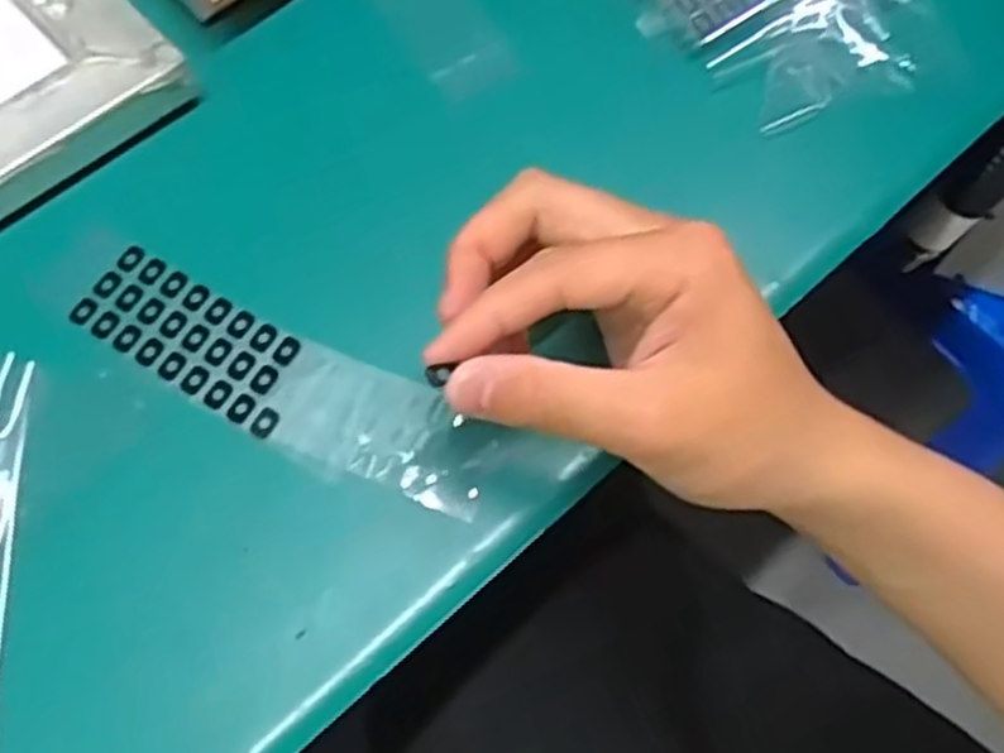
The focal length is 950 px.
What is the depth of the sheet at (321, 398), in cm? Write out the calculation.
Edges: (82, 297), (481, 491)
True size ≈ 16.1 cm
Size in the image = √((481 - 82)² + (491 - 297)²) = 444 px
Distance = focal length × true size / size in the image = 950 × 16.1 / 444 = 34.4 cm
